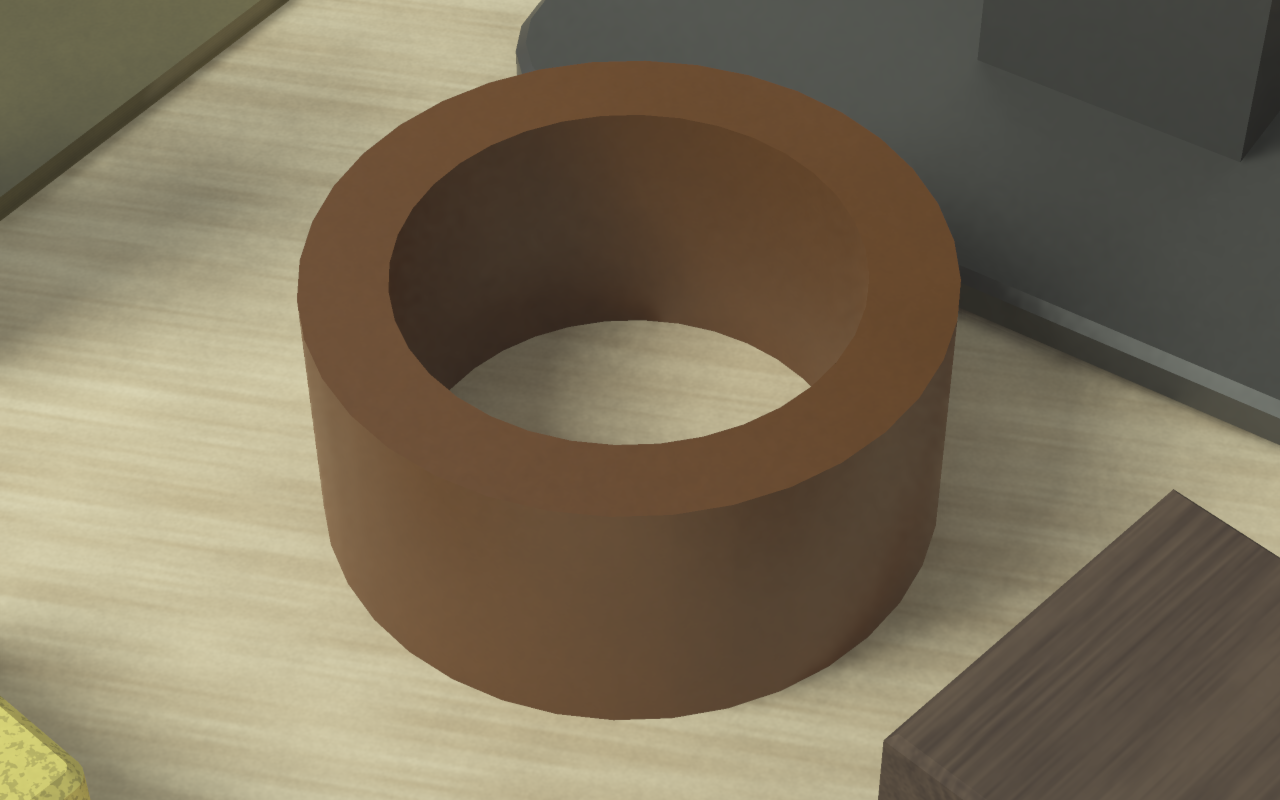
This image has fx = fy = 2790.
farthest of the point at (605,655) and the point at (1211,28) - The point at (1211,28).
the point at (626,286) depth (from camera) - 50 centimeters.
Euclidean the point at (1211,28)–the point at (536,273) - 13 centimeters.
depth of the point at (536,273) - 49 centimeters.
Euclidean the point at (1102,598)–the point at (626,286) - 14 centimeters.
